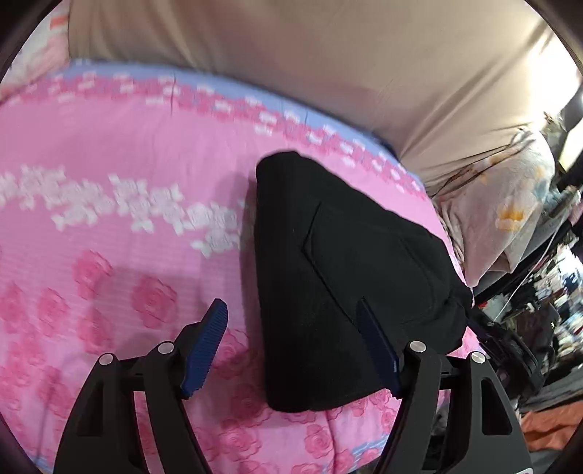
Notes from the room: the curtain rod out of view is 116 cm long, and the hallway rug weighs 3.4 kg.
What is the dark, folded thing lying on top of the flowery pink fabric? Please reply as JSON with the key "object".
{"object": "black cloth"}
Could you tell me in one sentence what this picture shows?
A folded piece of black cloth lies on a pink floral-patterned fabric surface, with dark gripper fingers reaching in from the bottom edge.
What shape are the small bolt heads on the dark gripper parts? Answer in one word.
Round
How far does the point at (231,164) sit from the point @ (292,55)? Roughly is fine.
roughly 301 mm
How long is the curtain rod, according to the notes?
116 cm long
